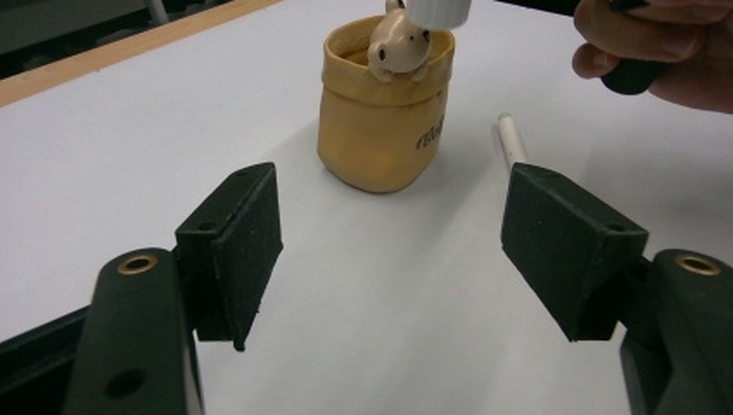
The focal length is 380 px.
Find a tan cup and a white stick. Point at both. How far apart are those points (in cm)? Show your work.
Tan cup: pixel (381, 127), depth ≈ 19.9 cm
White stick: pixel (516, 153), depth ≈ 25.0 cm
Gap across the image ≈ 9.3 cm
Depth gap = 25.0 - 19.9 = 5.1 cm
Straight-line distance = sqrt(gap across the image^2 + depth gap^2) = sqrt(9.3^2 + 5.1^2) = 10.6 cm
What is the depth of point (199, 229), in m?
0.074
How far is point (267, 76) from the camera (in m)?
0.331
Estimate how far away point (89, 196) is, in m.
0.228
